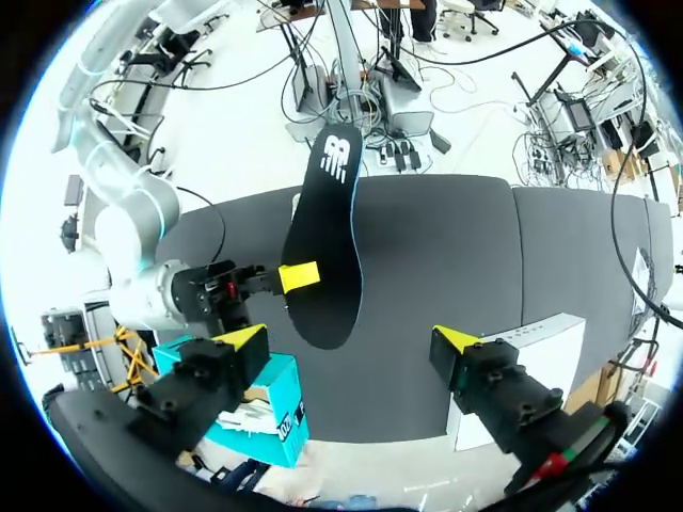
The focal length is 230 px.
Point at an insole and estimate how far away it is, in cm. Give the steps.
Location: (323, 308)
Opposite edges: (287, 237), (353, 237)
Size in pixels = 353 - 287 = 66 px
True size: about 7.2 cm
Depth = focal length * true size / size in pixels = 230 * 7.2 / 66 = 25.1 cm
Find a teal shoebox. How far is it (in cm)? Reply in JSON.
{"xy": [275, 384], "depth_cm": 37.7}
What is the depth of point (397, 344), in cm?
46.9
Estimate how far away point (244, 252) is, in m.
0.534
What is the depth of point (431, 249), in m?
0.468
